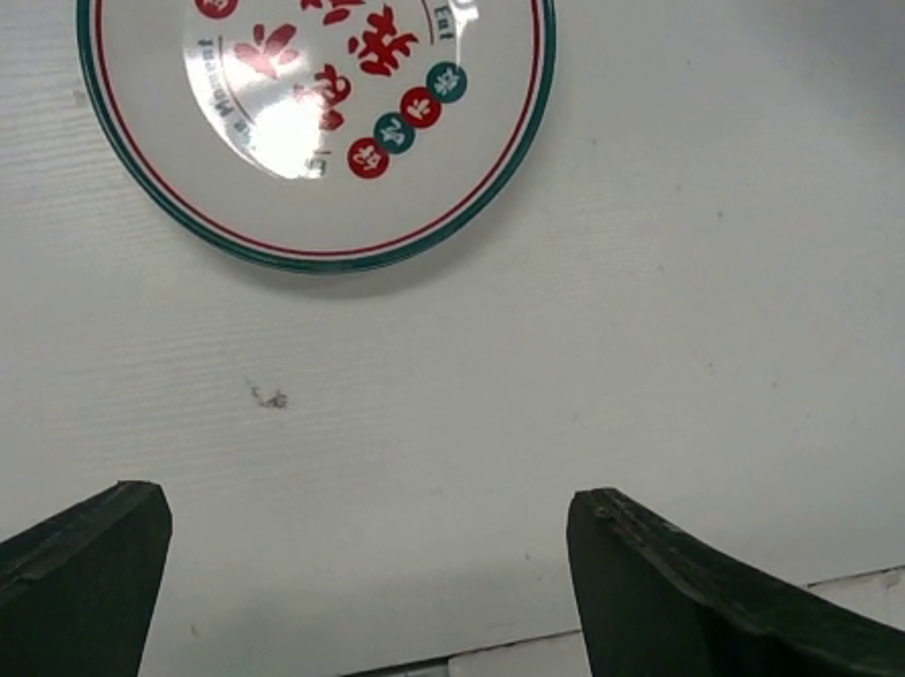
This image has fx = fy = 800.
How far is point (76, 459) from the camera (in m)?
0.366
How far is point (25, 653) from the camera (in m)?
0.093
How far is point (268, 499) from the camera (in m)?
0.376
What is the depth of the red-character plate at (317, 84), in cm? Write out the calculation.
True size ≈ 19.2 cm
Edges: (90, 91), (548, 91)
Size in the image = 548 - 90 = 458 px
Distance from the camera = focal length · true size / size in the image = 800 · 19.2 / 458 = 33.5 cm
